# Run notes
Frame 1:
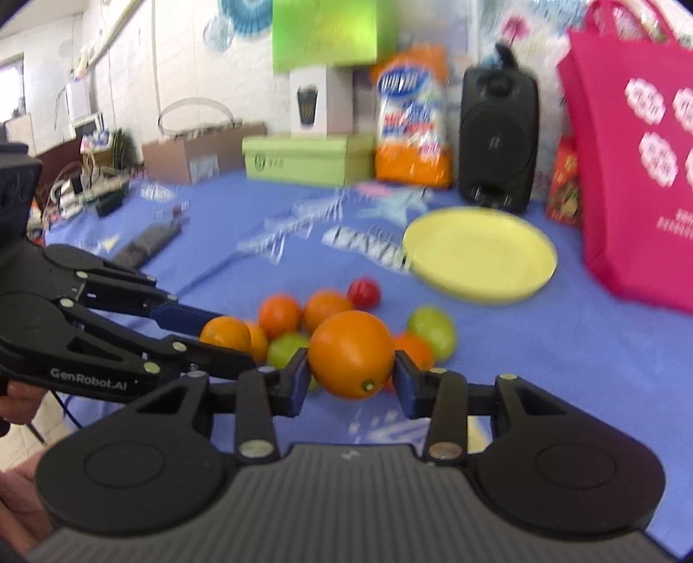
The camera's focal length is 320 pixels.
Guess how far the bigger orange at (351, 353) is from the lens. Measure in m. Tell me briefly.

About 0.117m from the camera.

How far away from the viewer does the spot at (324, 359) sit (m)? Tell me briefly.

I'd estimate 0.120m.

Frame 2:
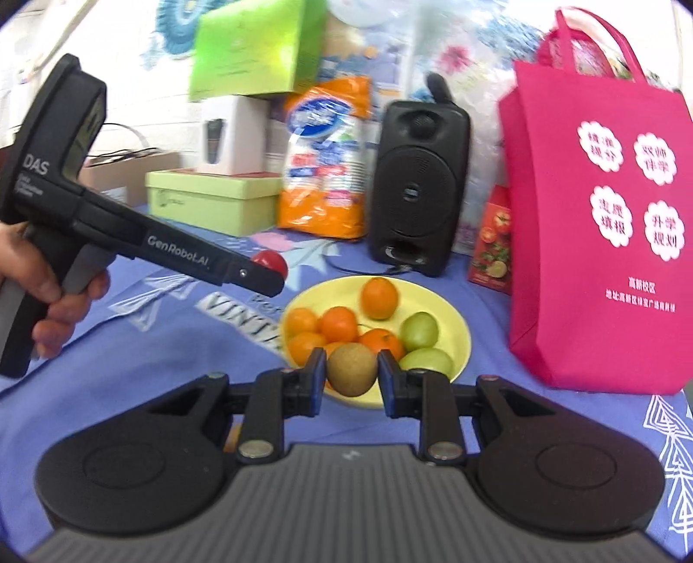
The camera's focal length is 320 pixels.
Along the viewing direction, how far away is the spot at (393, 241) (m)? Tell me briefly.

The spot at (393, 241) sits about 0.437m away.

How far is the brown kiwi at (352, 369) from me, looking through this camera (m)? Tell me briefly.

Close to 0.120m.

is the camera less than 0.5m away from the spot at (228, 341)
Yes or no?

Yes

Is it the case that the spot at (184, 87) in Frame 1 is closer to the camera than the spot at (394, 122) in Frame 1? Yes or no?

No

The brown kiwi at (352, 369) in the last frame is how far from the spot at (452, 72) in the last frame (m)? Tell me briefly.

roughly 0.490m

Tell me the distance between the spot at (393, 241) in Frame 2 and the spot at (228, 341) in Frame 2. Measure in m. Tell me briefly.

Looks like 0.257m.

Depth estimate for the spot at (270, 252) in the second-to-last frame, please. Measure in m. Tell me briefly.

I'd estimate 0.382m.

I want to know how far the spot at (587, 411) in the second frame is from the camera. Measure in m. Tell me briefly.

0.221m, roughly.

